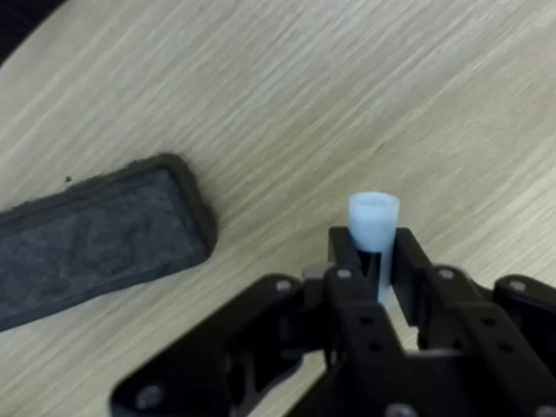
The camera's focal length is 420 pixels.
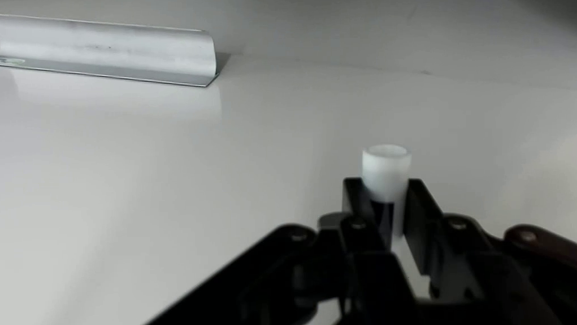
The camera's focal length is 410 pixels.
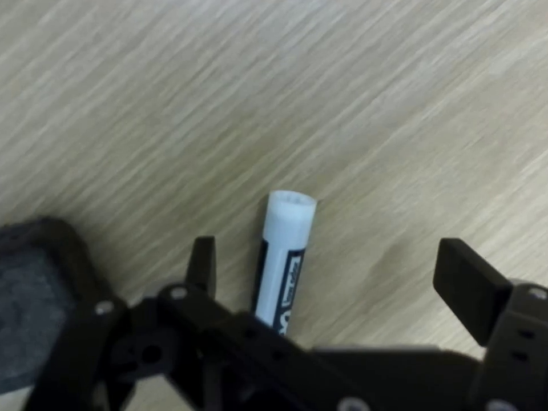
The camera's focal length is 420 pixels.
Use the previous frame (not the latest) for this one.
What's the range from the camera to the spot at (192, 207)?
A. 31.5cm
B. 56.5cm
A
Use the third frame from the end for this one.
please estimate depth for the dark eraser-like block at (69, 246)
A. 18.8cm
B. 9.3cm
A
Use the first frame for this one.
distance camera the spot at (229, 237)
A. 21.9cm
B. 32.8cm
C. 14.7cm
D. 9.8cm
A
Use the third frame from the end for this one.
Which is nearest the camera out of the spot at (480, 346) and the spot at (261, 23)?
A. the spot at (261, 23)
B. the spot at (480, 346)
B
